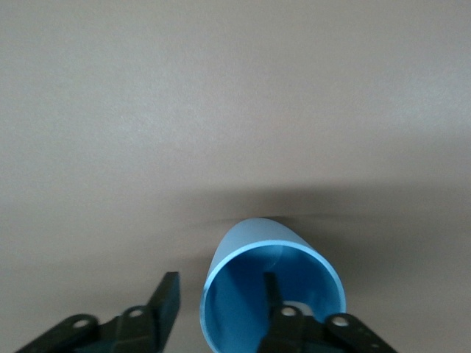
How far are the pincers' tips from the blue cup @ (x=305, y=272)?
(A) 14.1 cm (B) 62.8 cm (C) 29.7 cm (D) 6.7 cm

(D) 6.7 cm

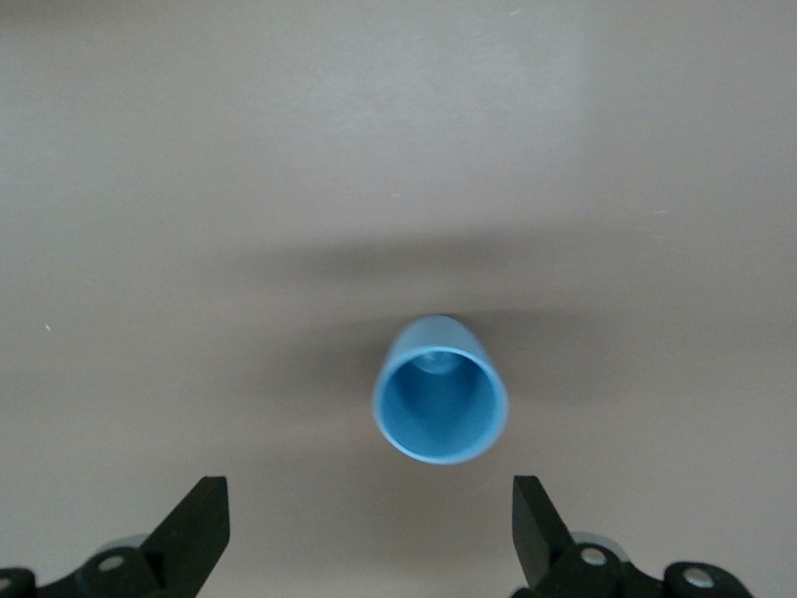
How far are the pincers' tips from the blue cup @ (x=441, y=405)?
(A) 10.1 cm (B) 4.9 cm (C) 21.0 cm

(C) 21.0 cm

